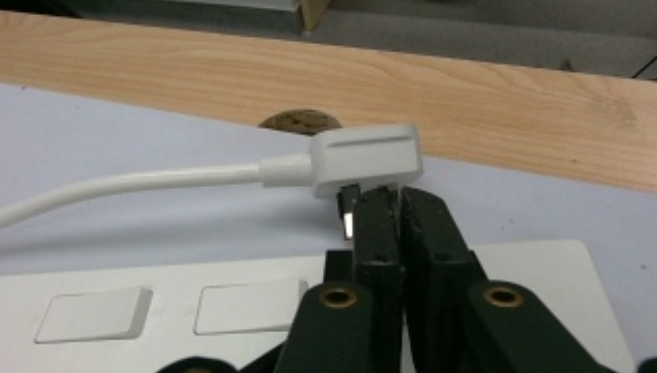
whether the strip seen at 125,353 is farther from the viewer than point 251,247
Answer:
No.
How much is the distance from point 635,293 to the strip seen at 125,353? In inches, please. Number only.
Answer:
6
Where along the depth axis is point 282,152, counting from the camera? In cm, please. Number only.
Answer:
20
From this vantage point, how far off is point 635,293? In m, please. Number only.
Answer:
0.13
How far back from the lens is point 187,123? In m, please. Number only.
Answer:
0.22
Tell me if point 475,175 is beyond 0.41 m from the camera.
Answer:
No.
